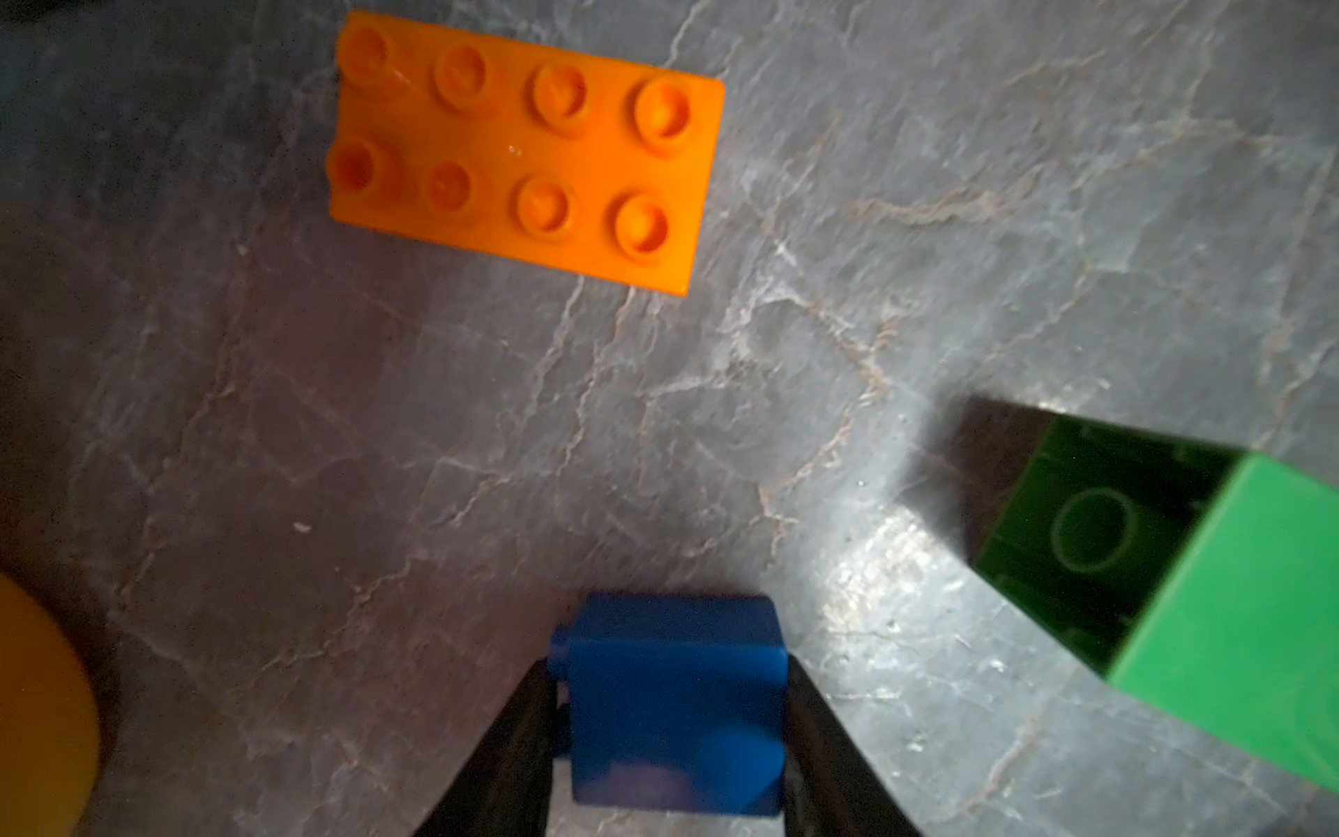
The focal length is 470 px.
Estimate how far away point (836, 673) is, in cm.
9.6
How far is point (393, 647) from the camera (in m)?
0.103
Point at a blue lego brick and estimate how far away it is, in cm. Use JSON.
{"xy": [671, 667], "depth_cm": 8.2}
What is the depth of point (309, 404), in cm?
9.7
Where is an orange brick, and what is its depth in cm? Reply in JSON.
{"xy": [509, 149], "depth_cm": 7.8}
